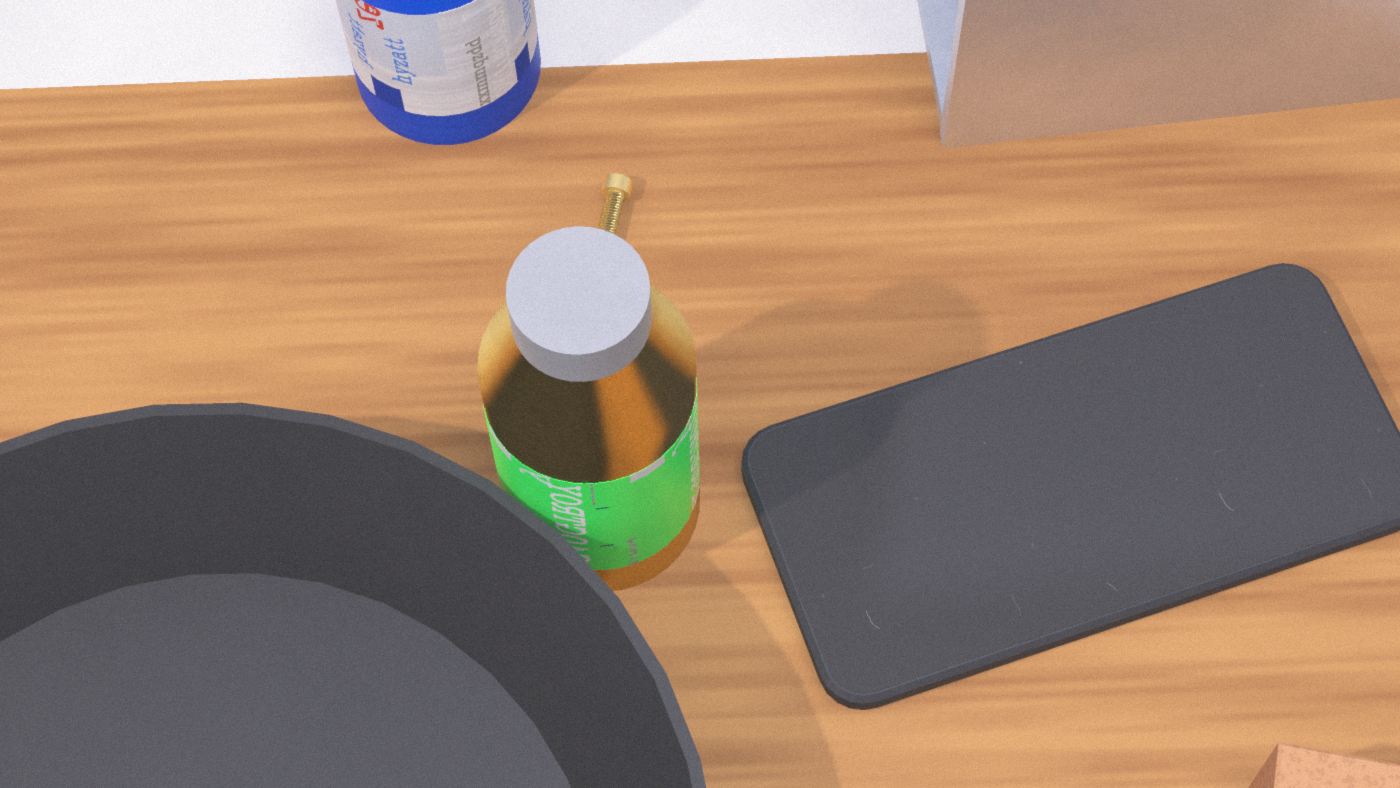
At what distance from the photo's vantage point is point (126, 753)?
0.589 meters

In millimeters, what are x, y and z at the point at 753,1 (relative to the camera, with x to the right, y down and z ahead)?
(15, -108, 683)

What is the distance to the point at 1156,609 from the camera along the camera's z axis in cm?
60.1

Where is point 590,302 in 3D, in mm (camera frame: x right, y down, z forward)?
(-23, -19, 515)

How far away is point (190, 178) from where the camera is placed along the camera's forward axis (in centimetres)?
66.0

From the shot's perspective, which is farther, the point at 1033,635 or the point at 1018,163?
the point at 1018,163

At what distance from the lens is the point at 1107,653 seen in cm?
60.1

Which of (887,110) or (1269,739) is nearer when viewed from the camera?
(1269,739)

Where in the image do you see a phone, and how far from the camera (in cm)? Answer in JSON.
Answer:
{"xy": [1074, 484], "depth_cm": 61.1}

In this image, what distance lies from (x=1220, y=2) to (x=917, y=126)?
9.0cm

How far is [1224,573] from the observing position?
23.66 inches

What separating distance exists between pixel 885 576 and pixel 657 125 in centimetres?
14.4

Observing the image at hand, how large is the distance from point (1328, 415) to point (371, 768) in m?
0.250

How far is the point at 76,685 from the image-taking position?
1.957ft

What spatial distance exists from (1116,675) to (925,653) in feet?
0.155

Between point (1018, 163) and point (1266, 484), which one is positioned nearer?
point (1266, 484)

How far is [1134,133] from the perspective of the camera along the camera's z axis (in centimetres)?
66.3

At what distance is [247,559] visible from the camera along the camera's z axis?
0.606 metres
